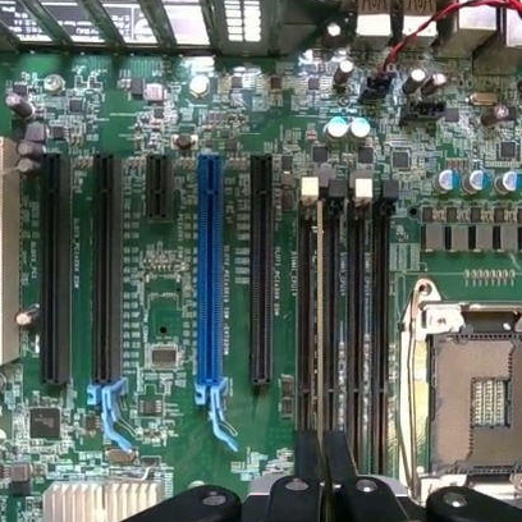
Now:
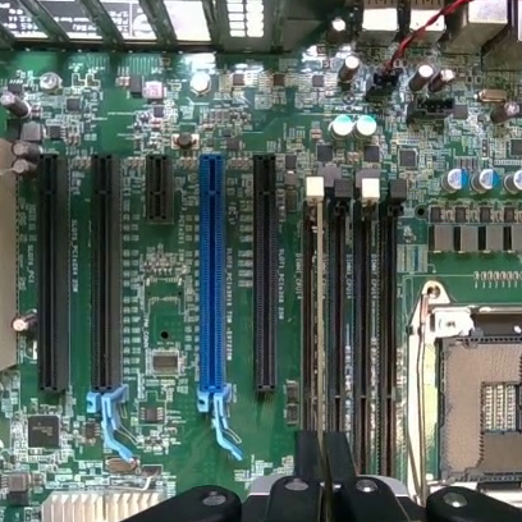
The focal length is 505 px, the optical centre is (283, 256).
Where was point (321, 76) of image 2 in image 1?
[317, 79]
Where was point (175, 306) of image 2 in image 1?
[174, 302]
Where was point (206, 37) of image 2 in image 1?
[205, 41]
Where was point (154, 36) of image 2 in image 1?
[154, 40]
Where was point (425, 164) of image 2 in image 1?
[417, 165]
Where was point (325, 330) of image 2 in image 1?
[321, 327]
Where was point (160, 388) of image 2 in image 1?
[159, 381]
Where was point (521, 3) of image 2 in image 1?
[508, 10]
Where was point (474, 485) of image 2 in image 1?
[463, 478]
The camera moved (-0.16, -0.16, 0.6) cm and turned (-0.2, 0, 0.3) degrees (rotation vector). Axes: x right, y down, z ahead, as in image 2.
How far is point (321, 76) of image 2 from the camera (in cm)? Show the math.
Same point in image 1: (317, 79)
Lens distortion: small
Without the rotation = (317, 79) rotated by (0.2, 0, -0.3) degrees = (316, 77)
Disparity in x = 316 - 321 = -5 px, too small to triangulate
Estimated depth ~ 20.5 cm
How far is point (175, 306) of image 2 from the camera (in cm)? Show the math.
Same point in image 1: (174, 302)
Lens distortion: small
Without the rotation = (174, 302) rotated by (0.2, 0, -0.3) degrees = (174, 301)
Disparity in y = 301 - 306 = -5 px, too small to triangulate
Estimated depth ~ 20.2 cm
